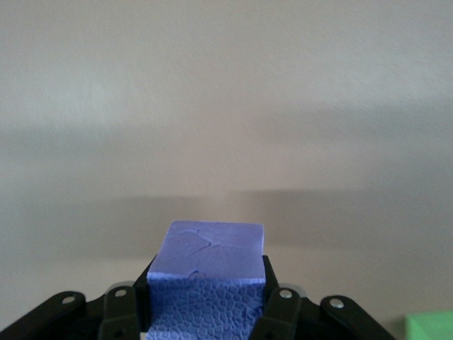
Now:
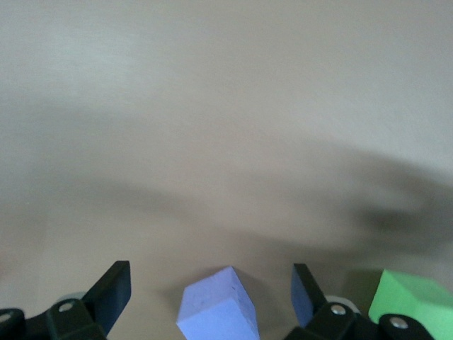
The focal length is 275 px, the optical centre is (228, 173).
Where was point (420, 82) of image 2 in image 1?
[387, 104]
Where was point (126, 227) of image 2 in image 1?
hidden
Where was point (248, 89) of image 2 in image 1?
[209, 168]
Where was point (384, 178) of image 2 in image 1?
[378, 211]
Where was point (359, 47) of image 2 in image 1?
[310, 91]
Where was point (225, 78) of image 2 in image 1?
[183, 165]
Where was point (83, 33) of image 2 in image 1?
[38, 166]
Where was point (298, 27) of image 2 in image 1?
[239, 92]
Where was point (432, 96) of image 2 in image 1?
[404, 114]
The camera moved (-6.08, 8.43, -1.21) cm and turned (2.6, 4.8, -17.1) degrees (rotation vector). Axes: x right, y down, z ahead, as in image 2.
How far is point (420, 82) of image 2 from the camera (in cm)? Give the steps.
In image 1: (387, 104)
Lens distortion: small
Without the rotation = (387, 104) rotated by (-2.6, -4.8, 17.1) degrees = (368, 163)
Disparity in y = 163 - 82 = 81 px
Pixels from centre = 163 - 173 = -10 px
Depth = (focal length * move down - pixels from centre * move ahead) / disparity = (275 * 8.43 - (-10) * (-1.21)) / 81 = (2318.25 - 12.1) / 81 = 2306.15 / 81 = 28.5 cm
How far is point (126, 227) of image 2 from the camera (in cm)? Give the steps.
In image 1: hidden, so can't triangulate
Depth ≈ 30.5 cm
